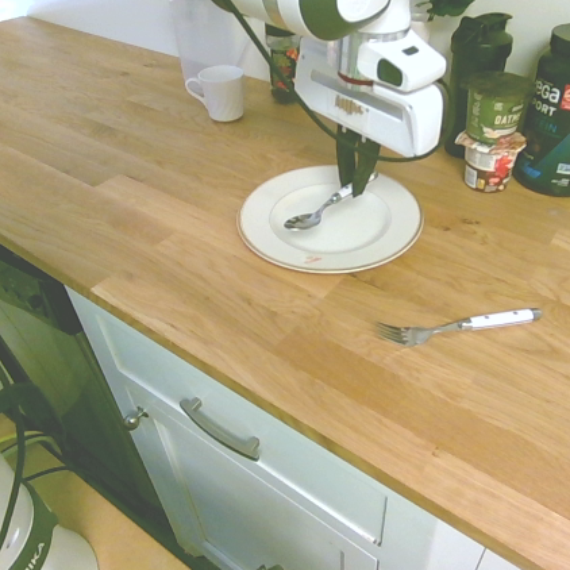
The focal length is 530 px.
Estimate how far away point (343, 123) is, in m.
0.648
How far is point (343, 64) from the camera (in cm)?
56.0
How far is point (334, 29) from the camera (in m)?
0.460
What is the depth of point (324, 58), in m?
0.612
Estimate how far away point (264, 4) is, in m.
0.471
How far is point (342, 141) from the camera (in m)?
0.664
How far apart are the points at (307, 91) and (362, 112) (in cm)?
9.1
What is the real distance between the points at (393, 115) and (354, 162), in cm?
10.4
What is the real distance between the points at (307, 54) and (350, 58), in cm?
9.5
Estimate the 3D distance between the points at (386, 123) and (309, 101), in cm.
12.3
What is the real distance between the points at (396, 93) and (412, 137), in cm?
4.9
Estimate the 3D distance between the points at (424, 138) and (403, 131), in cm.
2.5
